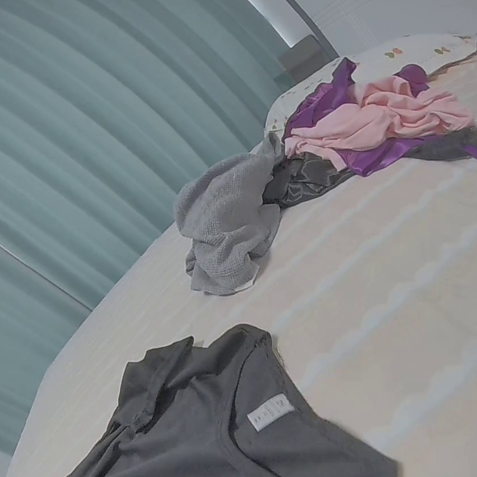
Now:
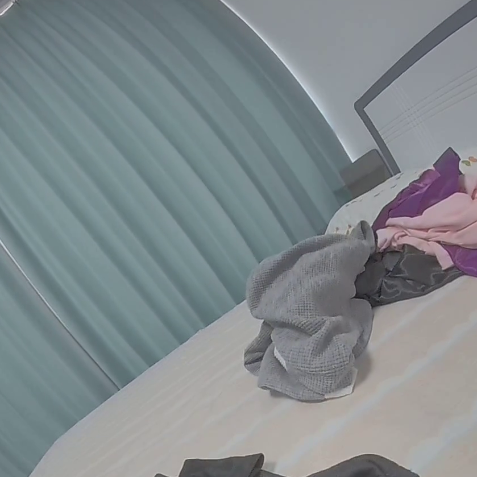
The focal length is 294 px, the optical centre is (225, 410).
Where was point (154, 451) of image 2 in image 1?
[128, 354]
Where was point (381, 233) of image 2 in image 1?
[287, 142]
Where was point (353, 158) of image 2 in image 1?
[291, 44]
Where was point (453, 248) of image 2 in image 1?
[345, 152]
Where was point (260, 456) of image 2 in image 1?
[190, 338]
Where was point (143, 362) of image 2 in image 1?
[108, 280]
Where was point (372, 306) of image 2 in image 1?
[281, 209]
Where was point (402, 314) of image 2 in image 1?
[300, 214]
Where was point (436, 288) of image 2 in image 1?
[331, 188]
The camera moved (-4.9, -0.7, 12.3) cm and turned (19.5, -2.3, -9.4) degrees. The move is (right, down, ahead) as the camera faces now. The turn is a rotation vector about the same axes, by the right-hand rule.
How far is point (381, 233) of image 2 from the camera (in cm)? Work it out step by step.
Match in image 1: (287, 142)
Lens distortion: too large to triangulate
Depth by eye ~ 35.0 cm
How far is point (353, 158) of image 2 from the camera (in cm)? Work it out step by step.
Match in image 1: (291, 44)
Lens distortion: too large to triangulate
Depth by eye ~ 110.9 cm
